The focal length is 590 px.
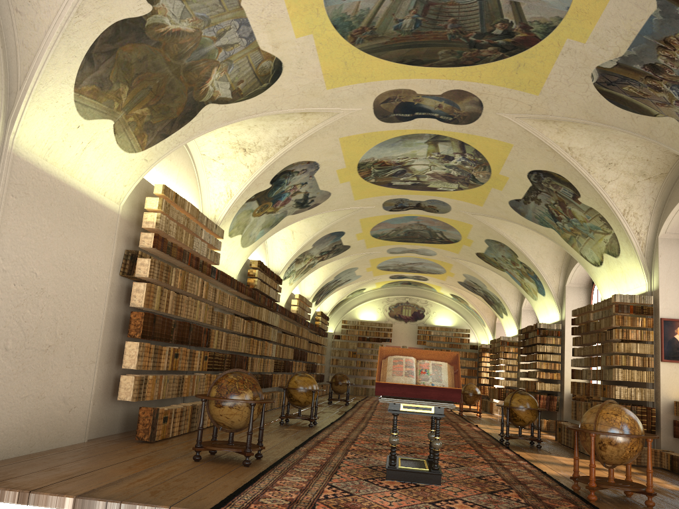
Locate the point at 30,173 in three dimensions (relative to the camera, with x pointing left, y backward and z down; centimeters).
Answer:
(428, -815, -128)

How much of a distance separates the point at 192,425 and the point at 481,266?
58.5ft

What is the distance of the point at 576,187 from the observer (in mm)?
14459

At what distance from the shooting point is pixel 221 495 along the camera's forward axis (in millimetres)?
6892

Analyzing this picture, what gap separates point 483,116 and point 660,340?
6569 millimetres

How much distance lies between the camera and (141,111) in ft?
32.0

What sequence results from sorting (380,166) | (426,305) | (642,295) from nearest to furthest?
(642,295)
(380,166)
(426,305)

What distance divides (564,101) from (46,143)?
9196 millimetres

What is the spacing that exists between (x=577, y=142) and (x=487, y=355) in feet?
83.2

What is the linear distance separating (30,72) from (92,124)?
59.1 inches

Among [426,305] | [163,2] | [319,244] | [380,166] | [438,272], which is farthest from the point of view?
[426,305]

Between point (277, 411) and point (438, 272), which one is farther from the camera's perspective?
point (438, 272)

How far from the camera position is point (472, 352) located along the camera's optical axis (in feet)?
125

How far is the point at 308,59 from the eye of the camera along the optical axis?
10852mm

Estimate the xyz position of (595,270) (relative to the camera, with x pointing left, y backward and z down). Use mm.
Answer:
(-7417, -17015, 111)

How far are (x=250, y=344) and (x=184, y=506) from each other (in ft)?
40.4

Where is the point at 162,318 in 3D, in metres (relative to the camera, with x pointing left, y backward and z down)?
(3.46, -11.53, 1.02)

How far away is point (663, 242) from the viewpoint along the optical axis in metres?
13.9

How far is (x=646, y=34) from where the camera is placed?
345 inches

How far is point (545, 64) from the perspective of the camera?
1055 centimetres

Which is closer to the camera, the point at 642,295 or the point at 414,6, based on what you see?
the point at 414,6

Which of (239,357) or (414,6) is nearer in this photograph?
(414,6)

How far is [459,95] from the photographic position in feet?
40.8
